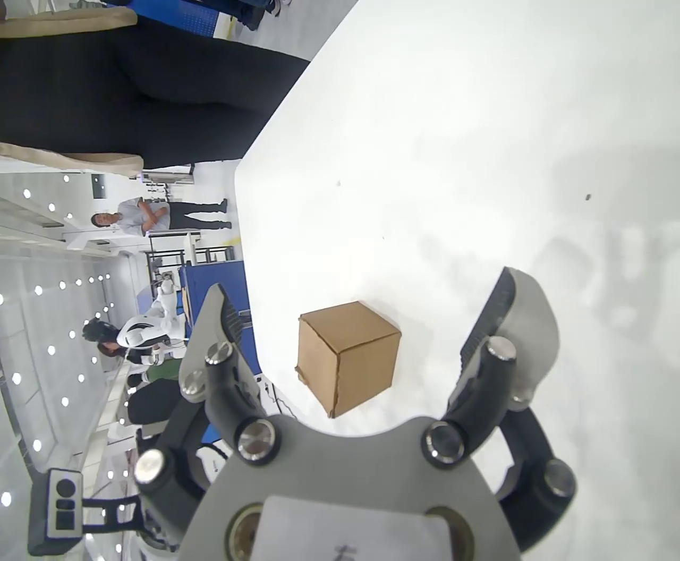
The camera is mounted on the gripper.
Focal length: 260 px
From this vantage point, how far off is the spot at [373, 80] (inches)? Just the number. 10.0
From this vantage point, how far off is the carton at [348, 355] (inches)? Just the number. 9.1
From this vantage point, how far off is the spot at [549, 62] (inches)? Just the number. 5.7
